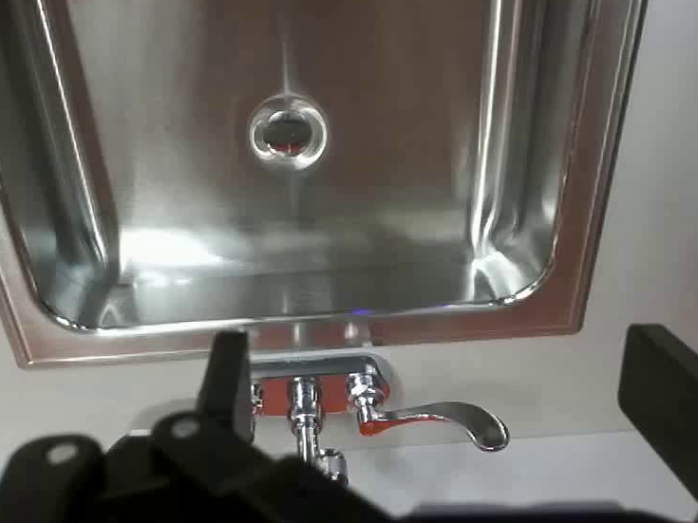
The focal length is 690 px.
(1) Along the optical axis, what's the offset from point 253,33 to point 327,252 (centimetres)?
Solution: 9.4
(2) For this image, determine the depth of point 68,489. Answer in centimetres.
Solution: 9.5
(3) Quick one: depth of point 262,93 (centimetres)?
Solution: 58.0
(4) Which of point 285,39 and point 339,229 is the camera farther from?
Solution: point 339,229
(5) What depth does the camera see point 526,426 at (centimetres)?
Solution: 66.3
